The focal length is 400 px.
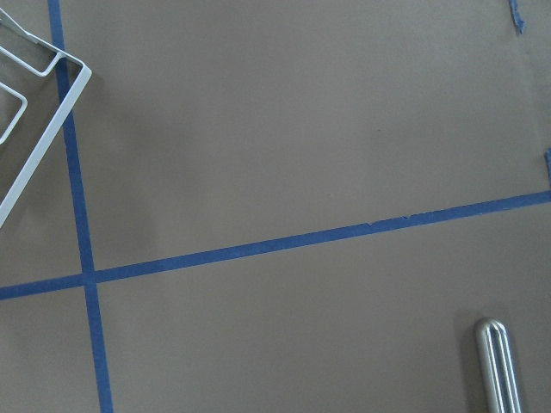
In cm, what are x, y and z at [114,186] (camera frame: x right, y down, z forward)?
(-13.3, -1.9, 33.1)

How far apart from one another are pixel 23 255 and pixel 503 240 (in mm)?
396

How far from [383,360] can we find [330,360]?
43 millimetres

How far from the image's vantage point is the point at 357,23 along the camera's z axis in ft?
1.156

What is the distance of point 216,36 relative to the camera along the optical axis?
347mm

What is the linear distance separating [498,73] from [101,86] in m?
0.345

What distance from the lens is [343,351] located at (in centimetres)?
32.4

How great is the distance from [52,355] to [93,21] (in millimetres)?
281

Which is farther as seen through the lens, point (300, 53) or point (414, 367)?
point (300, 53)

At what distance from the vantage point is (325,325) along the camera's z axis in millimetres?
326

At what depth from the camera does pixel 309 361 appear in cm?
32.2

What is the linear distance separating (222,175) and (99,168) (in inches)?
4.01

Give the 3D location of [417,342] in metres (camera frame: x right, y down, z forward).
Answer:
(0.115, 0.109, 0.327)

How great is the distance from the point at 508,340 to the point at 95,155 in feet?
1.223

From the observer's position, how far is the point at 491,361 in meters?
0.322

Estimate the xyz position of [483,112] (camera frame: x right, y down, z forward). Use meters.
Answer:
(0.181, -0.084, 0.348)

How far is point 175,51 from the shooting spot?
1.128 ft

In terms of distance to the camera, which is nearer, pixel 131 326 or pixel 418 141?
pixel 131 326

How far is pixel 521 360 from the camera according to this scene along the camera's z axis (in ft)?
1.078

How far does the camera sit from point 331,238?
13.11 inches

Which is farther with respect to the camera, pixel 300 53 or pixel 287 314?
pixel 300 53
